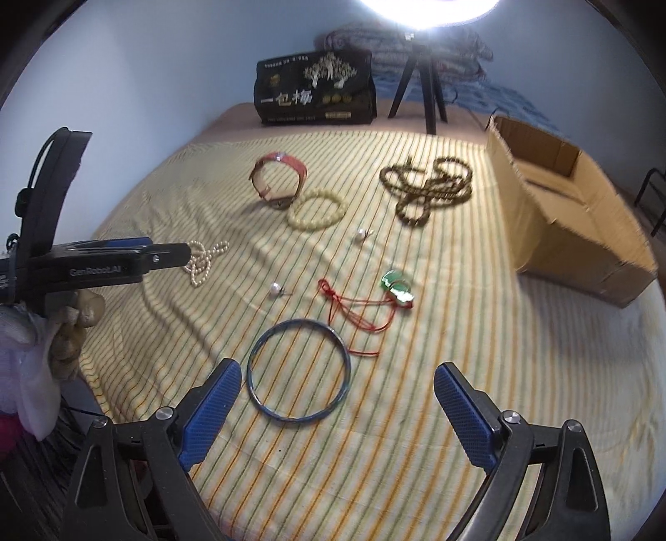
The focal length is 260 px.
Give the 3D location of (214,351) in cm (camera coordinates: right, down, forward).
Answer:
(-8.8, 4.5, 17.0)

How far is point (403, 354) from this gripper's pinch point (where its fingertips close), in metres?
0.048

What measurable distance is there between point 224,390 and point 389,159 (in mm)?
308

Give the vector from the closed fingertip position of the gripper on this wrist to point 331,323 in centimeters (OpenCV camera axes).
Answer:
(-0.4, -1.3, 4.3)

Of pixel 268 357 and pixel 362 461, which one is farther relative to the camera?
pixel 268 357

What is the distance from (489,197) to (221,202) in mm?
310

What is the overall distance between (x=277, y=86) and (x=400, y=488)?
57.9cm

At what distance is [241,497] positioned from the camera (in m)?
0.109

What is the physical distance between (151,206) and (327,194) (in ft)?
0.962

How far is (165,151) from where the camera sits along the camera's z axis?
445 mm

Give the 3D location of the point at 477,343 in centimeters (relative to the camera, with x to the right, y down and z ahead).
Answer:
(9.4, 3.6, 14.9)

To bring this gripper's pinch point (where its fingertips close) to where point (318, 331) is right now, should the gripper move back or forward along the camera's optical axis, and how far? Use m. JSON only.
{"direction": "forward", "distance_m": 0.041}

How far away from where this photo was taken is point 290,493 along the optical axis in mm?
111

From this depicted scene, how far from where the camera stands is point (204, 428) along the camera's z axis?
6.7 centimetres

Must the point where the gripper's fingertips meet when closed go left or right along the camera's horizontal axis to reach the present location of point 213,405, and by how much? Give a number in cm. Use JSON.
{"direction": "left", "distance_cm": 4.4}

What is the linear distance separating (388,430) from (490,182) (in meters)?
0.284

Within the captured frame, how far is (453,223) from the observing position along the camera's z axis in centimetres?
21.2

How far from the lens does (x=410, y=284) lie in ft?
0.598

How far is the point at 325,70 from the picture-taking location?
33.2 cm

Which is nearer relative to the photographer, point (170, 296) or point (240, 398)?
point (240, 398)

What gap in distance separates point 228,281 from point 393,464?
18.4 centimetres

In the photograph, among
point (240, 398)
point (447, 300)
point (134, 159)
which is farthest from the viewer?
point (134, 159)

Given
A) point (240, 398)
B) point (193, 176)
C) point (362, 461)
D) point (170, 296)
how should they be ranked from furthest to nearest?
point (193, 176) > point (170, 296) > point (240, 398) > point (362, 461)

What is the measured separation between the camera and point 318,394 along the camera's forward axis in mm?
145

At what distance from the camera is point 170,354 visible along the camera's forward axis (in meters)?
0.172

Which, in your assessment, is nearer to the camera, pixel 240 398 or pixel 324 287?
pixel 240 398

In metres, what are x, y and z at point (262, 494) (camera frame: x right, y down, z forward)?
(-0.043, 0.121, 0.111)
